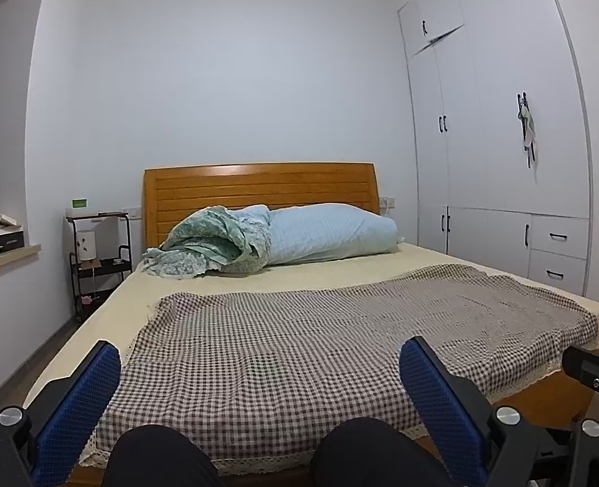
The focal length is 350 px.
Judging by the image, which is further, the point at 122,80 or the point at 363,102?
the point at 363,102

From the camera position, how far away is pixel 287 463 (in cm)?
48.8

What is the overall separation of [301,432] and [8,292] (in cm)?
147.9

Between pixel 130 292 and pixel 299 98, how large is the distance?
1878 mm

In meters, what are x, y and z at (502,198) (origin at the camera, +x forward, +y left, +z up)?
(1.831, -1.228, 0.268)

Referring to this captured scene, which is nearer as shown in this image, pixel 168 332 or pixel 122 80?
pixel 168 332

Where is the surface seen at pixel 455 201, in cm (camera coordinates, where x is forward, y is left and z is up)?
(231.2, -112.3, 29.5)

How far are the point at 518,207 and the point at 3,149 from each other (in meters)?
2.838

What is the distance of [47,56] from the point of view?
1.463 meters

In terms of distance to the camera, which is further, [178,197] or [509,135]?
[178,197]

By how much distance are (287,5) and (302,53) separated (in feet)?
1.523

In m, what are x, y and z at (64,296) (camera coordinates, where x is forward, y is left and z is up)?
(1.799, 1.444, -0.335)

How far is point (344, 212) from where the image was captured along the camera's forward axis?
2.000 m

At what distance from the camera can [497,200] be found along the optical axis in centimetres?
188.5

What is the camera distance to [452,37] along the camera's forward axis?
6.540 feet

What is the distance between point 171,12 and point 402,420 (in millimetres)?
2829

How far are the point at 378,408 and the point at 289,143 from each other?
7.118ft

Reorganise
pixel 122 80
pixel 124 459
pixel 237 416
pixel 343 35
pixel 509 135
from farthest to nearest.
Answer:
pixel 343 35
pixel 122 80
pixel 509 135
pixel 237 416
pixel 124 459

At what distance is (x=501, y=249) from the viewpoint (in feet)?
6.148

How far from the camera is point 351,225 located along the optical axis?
1.906 m

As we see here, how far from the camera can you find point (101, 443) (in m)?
0.416

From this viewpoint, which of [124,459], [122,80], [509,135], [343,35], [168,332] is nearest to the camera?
[124,459]

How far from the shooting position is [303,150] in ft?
8.194
